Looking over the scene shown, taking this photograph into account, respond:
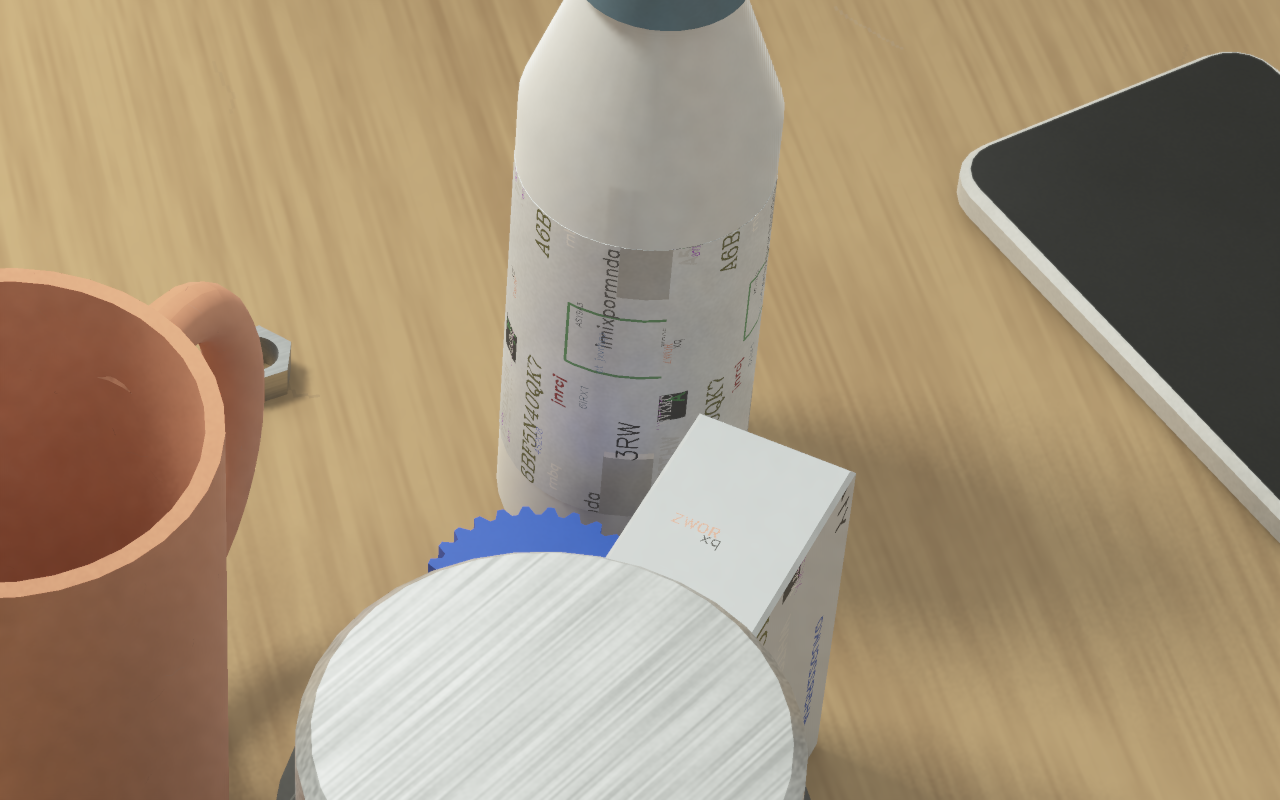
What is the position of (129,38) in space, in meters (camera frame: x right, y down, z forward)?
(-0.104, -0.073, 0.871)

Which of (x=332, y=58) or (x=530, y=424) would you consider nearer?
(x=530, y=424)

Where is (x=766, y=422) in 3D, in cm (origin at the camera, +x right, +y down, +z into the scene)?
(2.4, 0.4, 80.7)

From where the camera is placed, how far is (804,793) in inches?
22.61

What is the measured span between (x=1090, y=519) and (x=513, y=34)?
169 mm

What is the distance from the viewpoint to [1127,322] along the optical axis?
2.690 feet

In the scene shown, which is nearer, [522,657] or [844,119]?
[522,657]

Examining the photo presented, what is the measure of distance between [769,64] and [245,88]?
17.5 centimetres

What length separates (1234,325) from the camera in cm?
82.1

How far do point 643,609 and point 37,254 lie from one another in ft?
0.94

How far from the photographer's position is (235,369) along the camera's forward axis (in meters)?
0.71

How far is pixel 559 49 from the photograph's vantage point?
711 millimetres

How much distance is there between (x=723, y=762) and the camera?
1.812 ft

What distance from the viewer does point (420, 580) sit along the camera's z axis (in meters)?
0.57

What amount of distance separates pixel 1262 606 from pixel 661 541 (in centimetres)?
14.6

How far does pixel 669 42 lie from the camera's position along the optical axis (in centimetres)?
69.9

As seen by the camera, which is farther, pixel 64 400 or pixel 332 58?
pixel 332 58
